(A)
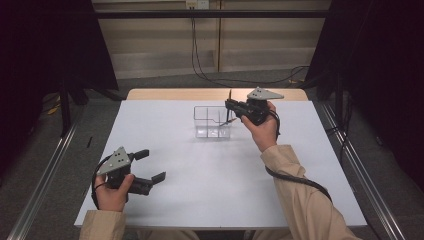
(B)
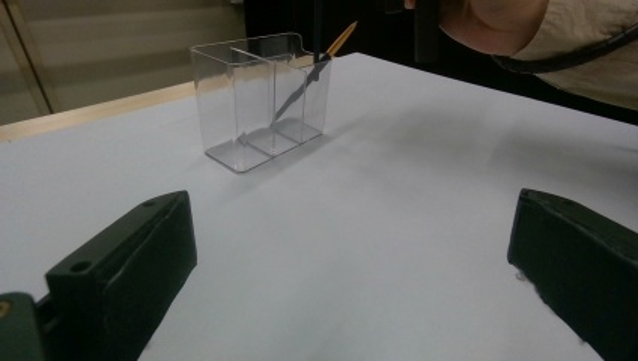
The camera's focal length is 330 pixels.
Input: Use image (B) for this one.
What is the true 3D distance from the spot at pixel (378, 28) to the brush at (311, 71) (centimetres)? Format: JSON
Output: {"value_cm": 103.2}
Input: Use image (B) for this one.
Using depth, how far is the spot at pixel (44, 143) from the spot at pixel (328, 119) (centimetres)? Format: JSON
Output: {"value_cm": 30.0}
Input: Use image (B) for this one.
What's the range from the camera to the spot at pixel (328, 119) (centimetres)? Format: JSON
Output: {"value_cm": 41.8}
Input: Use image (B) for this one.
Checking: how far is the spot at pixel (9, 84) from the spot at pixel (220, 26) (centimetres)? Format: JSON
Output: {"value_cm": 90.8}
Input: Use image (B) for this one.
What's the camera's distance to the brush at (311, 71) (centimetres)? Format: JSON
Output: {"value_cm": 31.5}
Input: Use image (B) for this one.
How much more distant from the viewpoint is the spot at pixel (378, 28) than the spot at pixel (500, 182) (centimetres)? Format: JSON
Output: {"value_cm": 87.9}
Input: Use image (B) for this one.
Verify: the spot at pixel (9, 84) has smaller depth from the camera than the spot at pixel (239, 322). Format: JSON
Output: {"value": false}
